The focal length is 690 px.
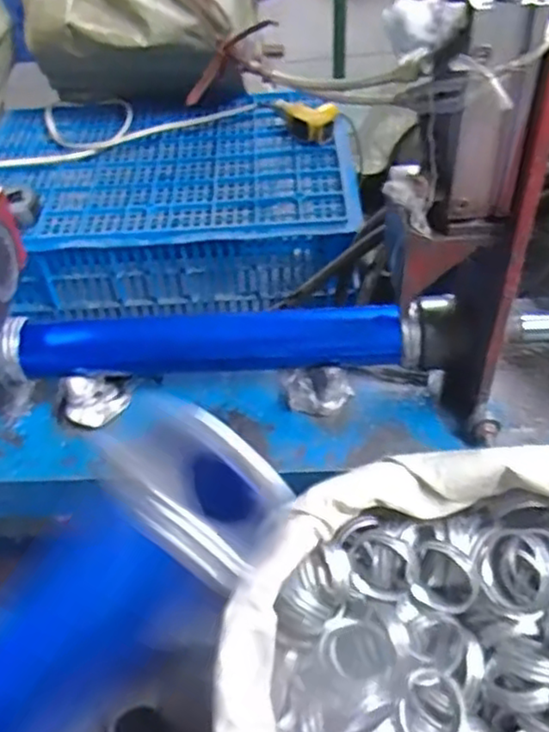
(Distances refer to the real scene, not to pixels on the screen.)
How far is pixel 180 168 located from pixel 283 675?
31.30 inches

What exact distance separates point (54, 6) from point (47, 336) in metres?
0.663

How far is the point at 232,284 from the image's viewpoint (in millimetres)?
1059

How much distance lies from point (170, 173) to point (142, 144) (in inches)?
4.05

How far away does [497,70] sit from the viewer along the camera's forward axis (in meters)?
0.371

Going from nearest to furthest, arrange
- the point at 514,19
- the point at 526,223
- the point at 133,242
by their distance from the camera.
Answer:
1. the point at 514,19
2. the point at 526,223
3. the point at 133,242

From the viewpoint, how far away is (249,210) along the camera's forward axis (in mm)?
1022

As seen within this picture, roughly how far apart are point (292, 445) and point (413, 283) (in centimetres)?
18.7

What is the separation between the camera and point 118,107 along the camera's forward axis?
1.208 meters

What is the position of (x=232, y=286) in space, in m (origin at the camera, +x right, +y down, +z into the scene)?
(-0.065, -0.123, 1.063)

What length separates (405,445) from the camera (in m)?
0.585

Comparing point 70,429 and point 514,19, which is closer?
point 514,19

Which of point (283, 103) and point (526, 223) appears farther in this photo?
point (283, 103)

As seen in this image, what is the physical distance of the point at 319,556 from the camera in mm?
557

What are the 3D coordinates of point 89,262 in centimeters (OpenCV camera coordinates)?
(-27.7, -15.5, 102.4)

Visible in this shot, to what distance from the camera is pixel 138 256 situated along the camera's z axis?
39.91 inches

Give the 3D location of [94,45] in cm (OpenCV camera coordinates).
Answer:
(-27.9, -49.6, 104.3)

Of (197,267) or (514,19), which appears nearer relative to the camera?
(514,19)

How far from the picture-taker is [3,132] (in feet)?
3.880

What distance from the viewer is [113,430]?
62.9cm

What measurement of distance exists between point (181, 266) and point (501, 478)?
0.634 meters

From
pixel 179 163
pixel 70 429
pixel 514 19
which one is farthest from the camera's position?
pixel 179 163

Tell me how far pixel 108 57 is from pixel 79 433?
730 millimetres
